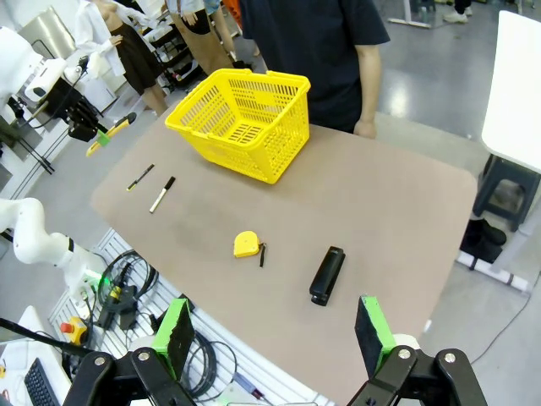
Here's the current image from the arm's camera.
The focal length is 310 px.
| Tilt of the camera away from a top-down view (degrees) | 39° |
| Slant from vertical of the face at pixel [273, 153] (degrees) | 9° |
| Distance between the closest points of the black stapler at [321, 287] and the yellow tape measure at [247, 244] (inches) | 6.3 inches |
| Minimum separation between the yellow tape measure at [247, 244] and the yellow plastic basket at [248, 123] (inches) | 4.8 inches |
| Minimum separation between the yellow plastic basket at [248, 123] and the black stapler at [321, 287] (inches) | 9.1 inches |
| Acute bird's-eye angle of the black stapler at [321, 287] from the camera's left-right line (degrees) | 65° |
